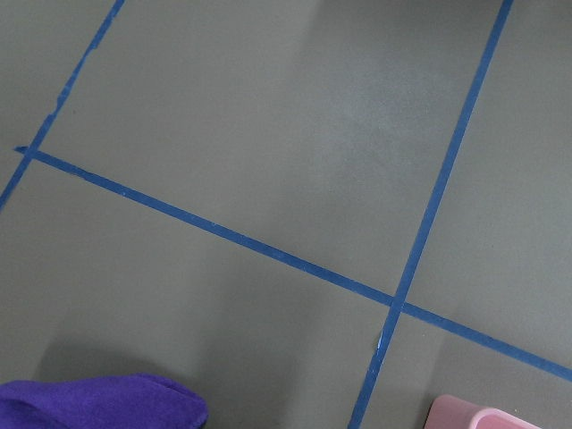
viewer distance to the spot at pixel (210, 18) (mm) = 454
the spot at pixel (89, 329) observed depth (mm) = 386
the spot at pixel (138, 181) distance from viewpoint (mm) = 416
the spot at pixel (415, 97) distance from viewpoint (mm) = 426
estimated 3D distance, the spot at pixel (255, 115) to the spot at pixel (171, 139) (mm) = 90
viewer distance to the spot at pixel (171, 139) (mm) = 425
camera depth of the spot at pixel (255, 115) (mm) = 427
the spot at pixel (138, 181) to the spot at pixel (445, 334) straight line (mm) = 328
